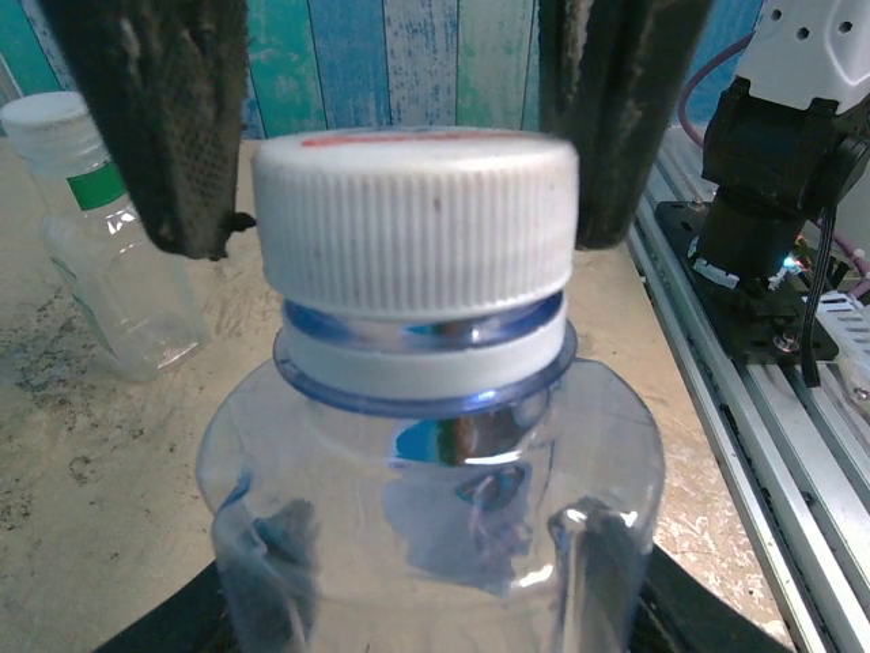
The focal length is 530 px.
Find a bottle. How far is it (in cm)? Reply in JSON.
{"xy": [131, 291], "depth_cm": 30.1}
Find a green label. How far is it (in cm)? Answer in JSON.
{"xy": [98, 189], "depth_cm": 26.9}
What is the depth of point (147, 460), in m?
0.295
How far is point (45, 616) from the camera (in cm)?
23.4
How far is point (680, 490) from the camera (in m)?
0.283
